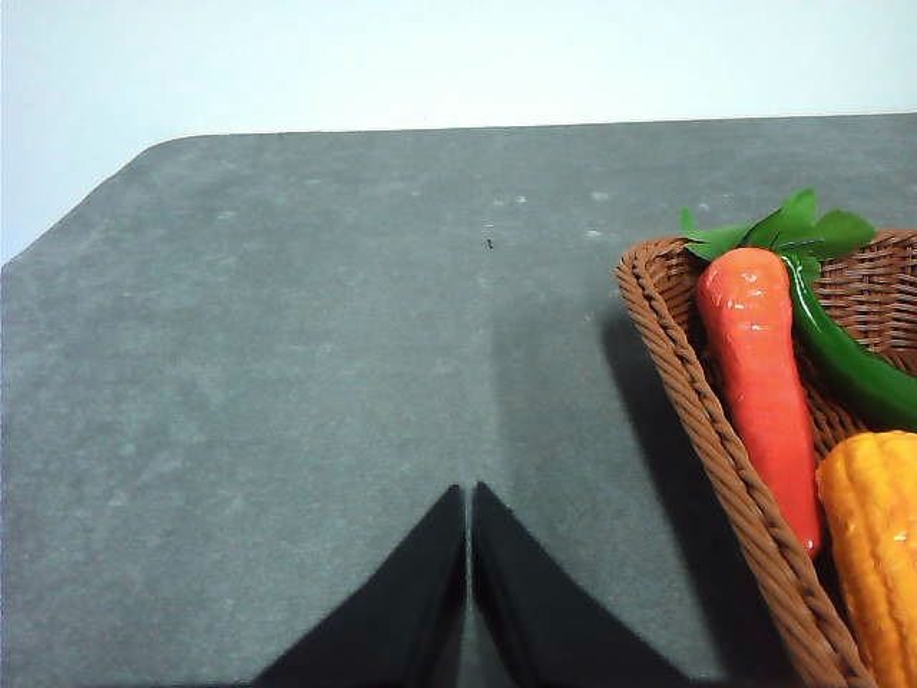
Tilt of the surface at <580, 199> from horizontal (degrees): 0 degrees
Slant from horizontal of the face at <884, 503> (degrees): 37 degrees
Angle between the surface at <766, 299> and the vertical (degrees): 57 degrees
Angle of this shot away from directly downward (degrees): 56 degrees
